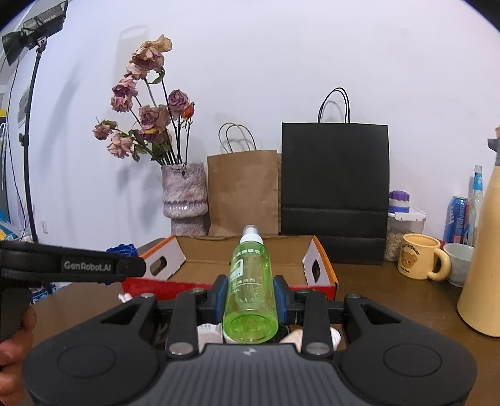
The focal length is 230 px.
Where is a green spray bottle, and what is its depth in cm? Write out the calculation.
Location: (250, 281)
Edges: (227, 288), (272, 282)
Apparent span = √((272 - 227)² + (288 - 282)²) = 45 px
Real span ≈ 2.5 cm
Distance from the camera = focal length × real span / apparent span = 230 × 2.5 / 45 = 12.8 cm
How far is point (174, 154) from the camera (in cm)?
60.7
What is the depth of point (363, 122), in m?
0.529
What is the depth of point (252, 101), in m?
0.598
